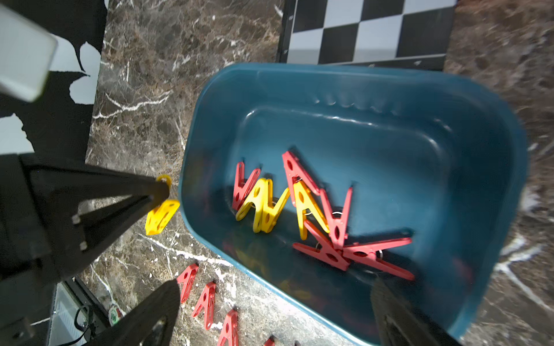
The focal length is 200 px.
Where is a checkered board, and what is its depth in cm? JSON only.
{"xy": [368, 33], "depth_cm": 16.4}
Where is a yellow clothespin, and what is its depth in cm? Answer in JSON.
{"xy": [304, 199], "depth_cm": 19.9}
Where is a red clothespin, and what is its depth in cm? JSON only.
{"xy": [362, 254], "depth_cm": 17.7}
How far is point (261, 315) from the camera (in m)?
0.235
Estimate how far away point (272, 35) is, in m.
0.242
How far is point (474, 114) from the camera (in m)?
0.113
